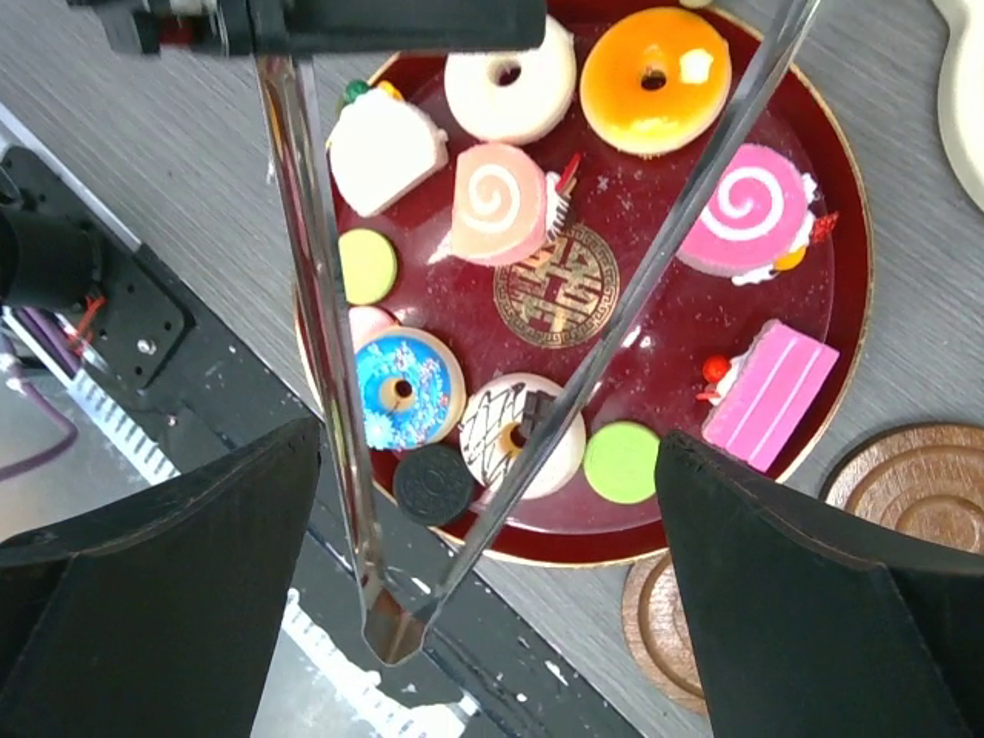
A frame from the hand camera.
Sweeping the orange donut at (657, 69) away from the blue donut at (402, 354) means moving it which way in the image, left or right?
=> Right.
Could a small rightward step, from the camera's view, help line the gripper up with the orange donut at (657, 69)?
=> Yes.
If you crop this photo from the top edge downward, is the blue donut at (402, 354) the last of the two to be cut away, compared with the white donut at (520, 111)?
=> Yes.
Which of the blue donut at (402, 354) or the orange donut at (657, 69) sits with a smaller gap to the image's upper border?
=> The orange donut.
